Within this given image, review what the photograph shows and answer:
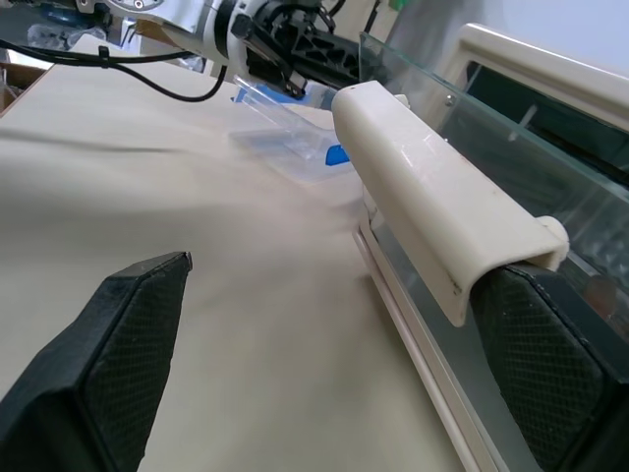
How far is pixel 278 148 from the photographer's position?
0.469 m

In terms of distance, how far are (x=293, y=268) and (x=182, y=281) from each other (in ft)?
0.649

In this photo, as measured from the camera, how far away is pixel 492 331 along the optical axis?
0.258 ft

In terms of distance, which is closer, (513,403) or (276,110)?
(513,403)

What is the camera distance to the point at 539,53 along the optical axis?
18.5 cm

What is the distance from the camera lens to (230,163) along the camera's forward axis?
0.401 metres

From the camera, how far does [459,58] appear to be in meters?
0.231

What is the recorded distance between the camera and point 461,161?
0.333ft

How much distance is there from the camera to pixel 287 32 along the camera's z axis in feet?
0.833

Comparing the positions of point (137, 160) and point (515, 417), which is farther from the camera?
point (137, 160)

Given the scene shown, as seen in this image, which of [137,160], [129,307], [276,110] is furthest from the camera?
[276,110]

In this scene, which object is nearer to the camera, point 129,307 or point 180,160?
point 129,307

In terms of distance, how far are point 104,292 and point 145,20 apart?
0.255 metres

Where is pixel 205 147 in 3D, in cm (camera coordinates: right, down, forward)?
(-10.9, -9.2, 40.7)

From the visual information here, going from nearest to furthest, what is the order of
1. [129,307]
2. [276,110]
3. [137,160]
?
[129,307] → [137,160] → [276,110]

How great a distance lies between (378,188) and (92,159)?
28.7cm

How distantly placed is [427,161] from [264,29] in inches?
7.54

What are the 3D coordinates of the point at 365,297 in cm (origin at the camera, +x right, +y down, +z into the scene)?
(4.2, 4.7, 29.2)

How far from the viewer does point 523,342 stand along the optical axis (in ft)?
0.231

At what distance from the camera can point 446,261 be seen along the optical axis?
86mm

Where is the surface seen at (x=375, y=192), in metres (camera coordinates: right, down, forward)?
(0.020, -0.013, 0.119)

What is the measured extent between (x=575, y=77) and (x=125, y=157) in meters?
0.323

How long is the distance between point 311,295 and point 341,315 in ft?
0.083
